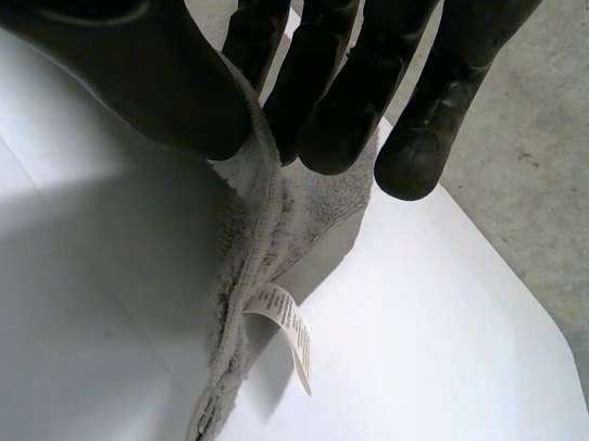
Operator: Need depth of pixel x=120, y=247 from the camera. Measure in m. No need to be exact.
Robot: 0.17 m
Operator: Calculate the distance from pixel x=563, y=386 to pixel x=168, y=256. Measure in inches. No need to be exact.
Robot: 19 in
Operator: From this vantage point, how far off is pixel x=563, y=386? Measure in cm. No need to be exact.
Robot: 48 cm
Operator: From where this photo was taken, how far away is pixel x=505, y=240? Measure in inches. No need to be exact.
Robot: 24 in
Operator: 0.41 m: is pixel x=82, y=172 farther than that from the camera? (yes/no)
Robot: no
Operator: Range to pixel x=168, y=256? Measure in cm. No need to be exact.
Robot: 18 cm
